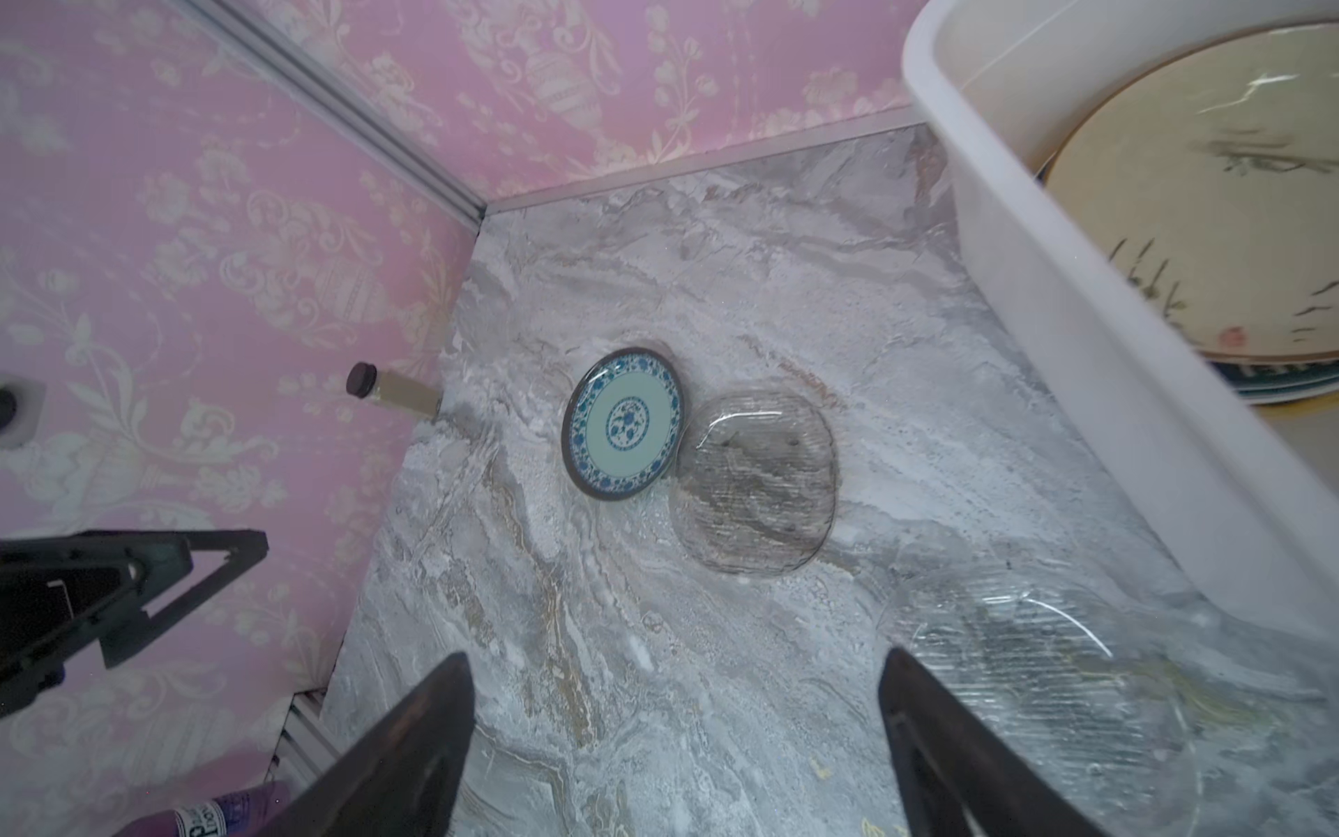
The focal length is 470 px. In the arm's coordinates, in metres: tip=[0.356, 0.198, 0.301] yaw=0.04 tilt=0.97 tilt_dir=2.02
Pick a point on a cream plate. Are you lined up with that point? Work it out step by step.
Cream plate: pixel (1194, 218)
Going straight down, the gripper lands at: (876, 632)
Gap right in the image ~ 0.210 m
Gap up in the image ~ 0.204 m
Image right, in the arm's axes = (cos(yaw), sin(yaw)) = (cos(0.04), sin(0.04)) = (0.999, 0.040)
Image up, in the arm's axes = (-sin(yaw), cos(yaw)) = (-0.040, 0.999)
Move = gap right * image right + gap up * image up = 0.210 * (0.999, 0.040) + 0.204 * (-0.040, 0.999) = (0.202, 0.212) m
New position = tip + move = (0.356, 0.198) + (0.202, 0.212) = (0.558, 0.410) m
Length of the move = sqrt(0.202**2 + 0.212**2) = 0.293 m
Lined up (within 0.02 m)? 0.293 >= 0.02, so no
